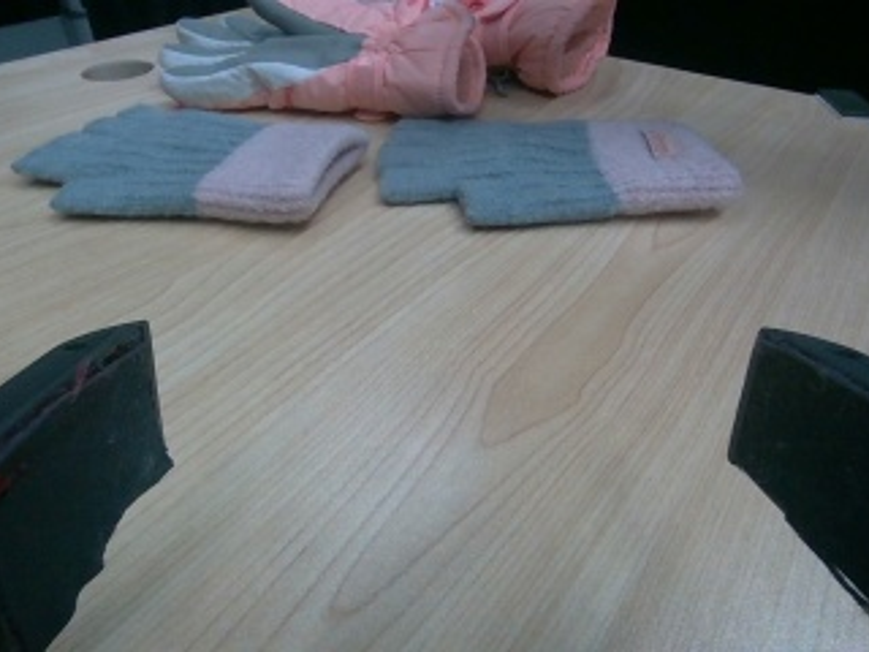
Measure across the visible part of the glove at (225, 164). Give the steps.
Real span ≈ 15.9 cm
Endpoints: (20, 157), (351, 169)
Span in the image = √((351 − 20)² + (169 − 157)²) = 331 px
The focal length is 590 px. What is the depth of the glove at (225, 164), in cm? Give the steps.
Depth = focal length × real span / span in the image = 590 × 15.9 / 331 = 28.3 cm
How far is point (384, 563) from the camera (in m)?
0.134
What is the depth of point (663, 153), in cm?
27.7
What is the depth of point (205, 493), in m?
0.149
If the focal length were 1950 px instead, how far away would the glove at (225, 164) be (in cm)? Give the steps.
Depth = focal length × real span / span in the image = 1950 × 15.9 / 331 = 93.7 cm
